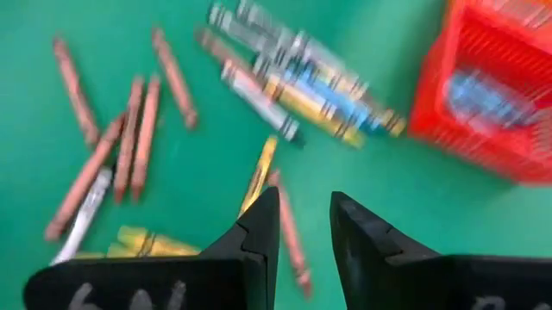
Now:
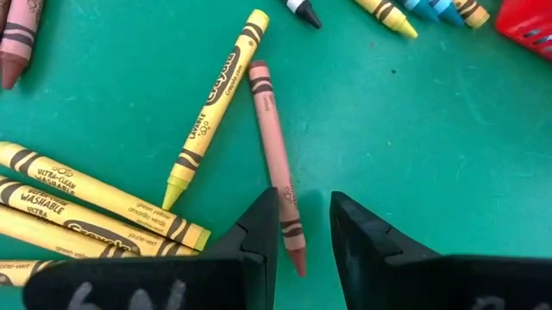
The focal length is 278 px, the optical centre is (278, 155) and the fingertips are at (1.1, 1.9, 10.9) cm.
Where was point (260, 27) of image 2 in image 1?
[271, 151]
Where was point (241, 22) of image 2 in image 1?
[259, 151]
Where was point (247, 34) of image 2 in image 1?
[264, 156]
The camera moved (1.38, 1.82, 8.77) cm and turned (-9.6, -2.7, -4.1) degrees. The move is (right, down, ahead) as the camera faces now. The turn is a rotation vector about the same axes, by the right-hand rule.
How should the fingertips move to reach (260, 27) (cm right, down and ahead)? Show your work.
In image 1: (271, 151)
Lens distortion: small
Without the rotation = (271, 151) rotated by (9.6, 2.7, 4.1) degrees = (286, 104)
Disparity in y = 104 - 27 = 77 px
Pixels from centre = 104 - 155 = -51 px
Depth = (focal length * move down - pixels from centre * move ahead) / disparity = (278 * 1.82 - (-51) * 8.77) / 77 = (505.96 - (-447.27)) / 77 = 953.23 / 77 = 12.4 cm
Right of the camera = (x - centre x) * depth / focal length = (260 - 278) * 12.4 / 278 = -0.8 cm
Down from the camera = (y - centre y) * depth / focal length = (27 - 155) * 12.4 / 278 = -5.7 cm
From the fingertips = (right, down, depth) - fingertips = (-0.8, -5.7, 12.4) - (1.1, 1.9, 10.9) = (-1.9, -7.6, 1.5) cm
Would the fingertips close on that exact spot? no
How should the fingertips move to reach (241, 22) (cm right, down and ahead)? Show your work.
In image 1: (259, 151)
Lens distortion: small
Without the rotation = (259, 151) rotated by (9.6, 2.7, 4.1) degrees = (274, 103)
Disparity in y = 103 - 22 = 81 px
Pixels from centre = 103 - 155 = -52 px
Depth = (focal length * move down - pixels from centre * move ahead) / disparity = (278 * 1.82 - (-52) * 8.77) / 81 = (505.96 - (-456.04)) / 81 = 962 / 81 = 11.9 cm
Right of the camera = (x - centre x) * depth / focal length = (241 - 278) * 11.9 / 278 = -1.6 cm
Down from the camera = (y - centre y) * depth / focal length = (22 - 155) * 11.9 / 278 = -5.7 cm
From the fingertips = (right, down, depth) - fingertips = (-1.6, -5.7, 11.9) - (1.1, 1.9, 10.9) = (-2.7, -7.6, 1.0) cm
Would the fingertips close on that exact spot? no
